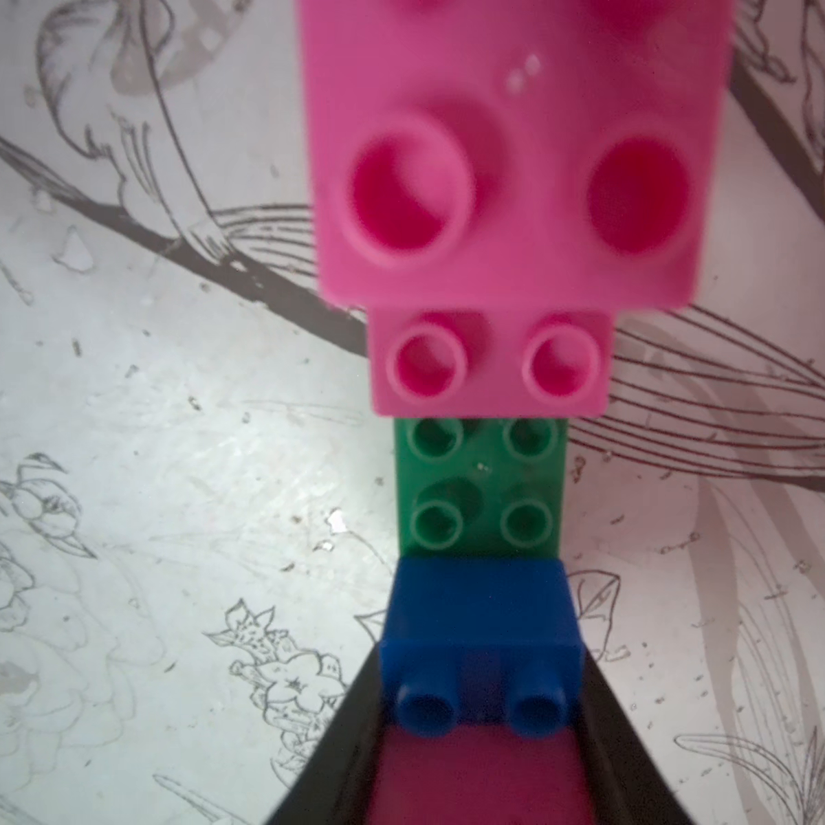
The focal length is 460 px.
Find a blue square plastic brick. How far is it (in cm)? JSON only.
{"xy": [482, 648], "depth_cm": 6.9}
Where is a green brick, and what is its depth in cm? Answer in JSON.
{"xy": [458, 482], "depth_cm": 8.3}
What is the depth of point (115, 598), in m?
0.113
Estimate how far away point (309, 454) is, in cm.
10.4
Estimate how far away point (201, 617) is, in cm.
11.5
